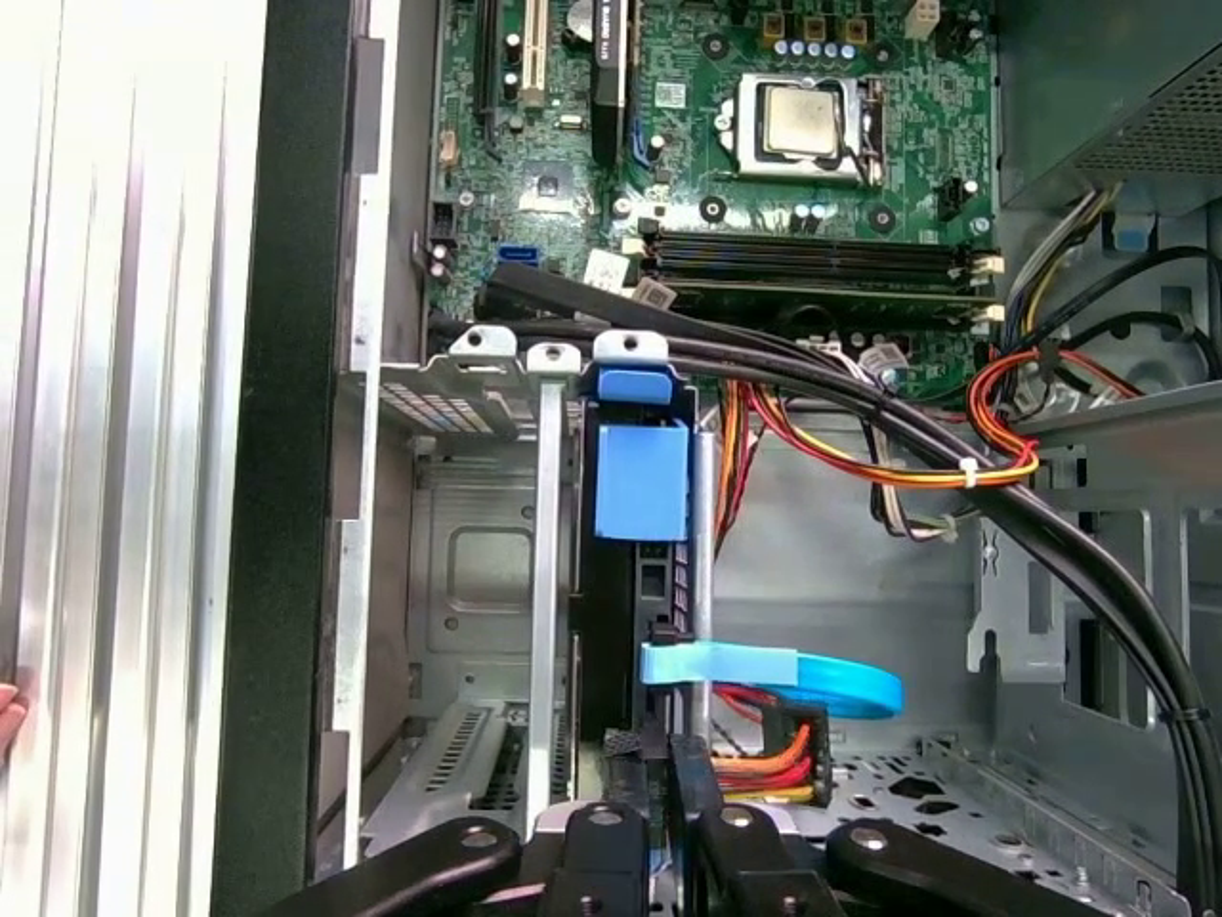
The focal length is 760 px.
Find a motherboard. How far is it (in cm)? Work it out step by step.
Pixel: (757, 163)
Edges: (432, 199), (991, 199)
Size in pixels = 991 − 432 = 559 px
Real size ≈ 24.6 cm
Depth = focal length × real size ÷ size in pixels = 760 × 24.6 ÷ 559 = 33.4 cm
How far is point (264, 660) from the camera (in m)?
0.152
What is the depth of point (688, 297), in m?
0.298
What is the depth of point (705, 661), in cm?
16.4
